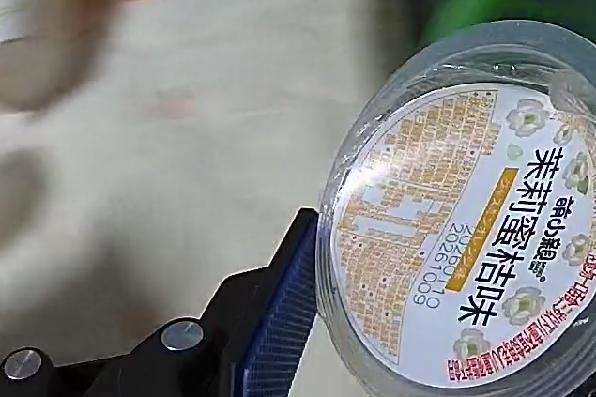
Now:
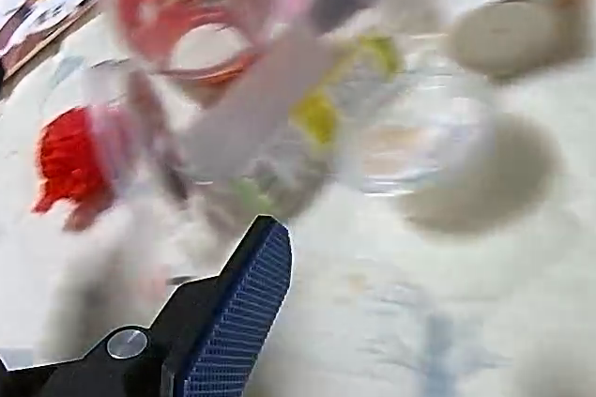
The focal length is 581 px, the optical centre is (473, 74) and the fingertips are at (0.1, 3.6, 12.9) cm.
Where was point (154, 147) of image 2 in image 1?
out of view
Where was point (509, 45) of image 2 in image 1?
[28, 81]
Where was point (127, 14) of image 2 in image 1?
out of view
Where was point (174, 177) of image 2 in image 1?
out of view
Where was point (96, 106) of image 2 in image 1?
out of view
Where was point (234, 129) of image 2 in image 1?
out of view
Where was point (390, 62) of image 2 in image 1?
out of view
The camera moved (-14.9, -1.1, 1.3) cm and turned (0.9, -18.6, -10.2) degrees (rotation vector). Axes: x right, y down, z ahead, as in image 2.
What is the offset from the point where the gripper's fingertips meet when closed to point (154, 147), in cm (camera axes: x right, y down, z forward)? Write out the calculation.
Same point in image 1: out of view, so can't triangulate
Depth ≈ 23.2 cm
Right of the camera ≈ -14.4 cm
Down from the camera ≈ 3.3 cm
Offset = (right, down, depth) - fingertips = (-14.4, 3.3, 23.2) - (0.1, 3.6, 12.9) = (-14.5, -0.3, 10.3) cm
Would the fingertips close on that exact spot? no
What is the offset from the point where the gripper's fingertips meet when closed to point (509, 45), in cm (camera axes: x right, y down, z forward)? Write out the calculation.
Same point in image 1: (28, 81)
Lens distortion: too large to triangulate
Depth ≈ 26.4 cm
Right of the camera = (x - centre x) * depth / focal length = (509 - 473) * 26.4 / 581 = 1.6 cm
Down from the camera = (y - centre y) * depth / focal length = (45 - 74) * 26.4 / 581 = -1.3 cm
Offset = (right, down, depth) - fingertips = (1.6, -1.3, 26.4) - (0.1, 3.6, 12.9) = (1.5, -4.9, 13.5) cm
Would the fingertips close on that exact spot? no
